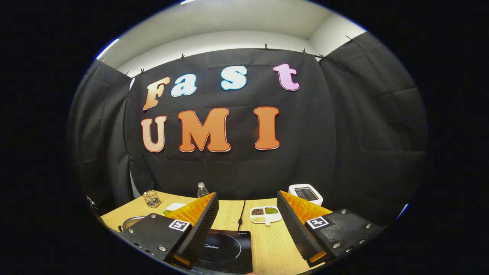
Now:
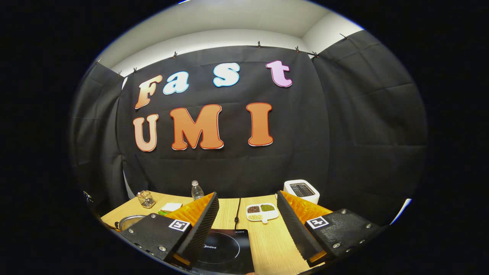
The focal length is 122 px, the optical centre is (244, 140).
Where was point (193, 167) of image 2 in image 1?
[200, 169]
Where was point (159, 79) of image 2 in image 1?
[167, 81]
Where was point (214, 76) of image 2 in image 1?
[222, 79]
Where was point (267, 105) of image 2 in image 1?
[274, 109]
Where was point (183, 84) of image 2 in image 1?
[191, 86]
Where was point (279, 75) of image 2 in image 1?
[286, 78]
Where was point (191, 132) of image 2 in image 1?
[199, 135]
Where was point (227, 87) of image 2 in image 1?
[234, 90]
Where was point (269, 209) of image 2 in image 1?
[273, 211]
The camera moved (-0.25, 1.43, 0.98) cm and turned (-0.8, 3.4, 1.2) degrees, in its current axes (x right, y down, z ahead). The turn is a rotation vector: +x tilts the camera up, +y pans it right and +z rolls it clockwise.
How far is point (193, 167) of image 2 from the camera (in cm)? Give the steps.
In image 1: (200, 169)
Lens distortion: too large to triangulate
Estimated depth ≈ 74.8 cm
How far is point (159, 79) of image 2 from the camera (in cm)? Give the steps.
In image 1: (167, 81)
Lens distortion: too large to triangulate
Estimated depth ≈ 73.0 cm
